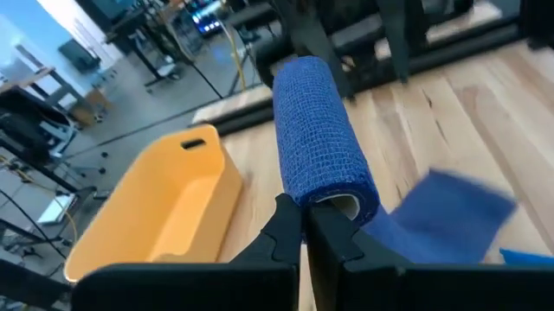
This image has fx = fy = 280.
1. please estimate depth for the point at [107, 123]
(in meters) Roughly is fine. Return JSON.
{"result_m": 3.8}
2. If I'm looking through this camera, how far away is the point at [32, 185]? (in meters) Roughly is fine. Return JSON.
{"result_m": 3.0}
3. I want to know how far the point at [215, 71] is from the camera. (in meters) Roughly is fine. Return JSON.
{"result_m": 3.4}
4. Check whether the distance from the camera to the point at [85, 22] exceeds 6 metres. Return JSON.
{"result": false}
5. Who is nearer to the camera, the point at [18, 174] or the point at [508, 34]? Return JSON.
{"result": "point at [508, 34]"}
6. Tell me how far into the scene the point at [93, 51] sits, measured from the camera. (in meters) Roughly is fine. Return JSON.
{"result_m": 4.1}
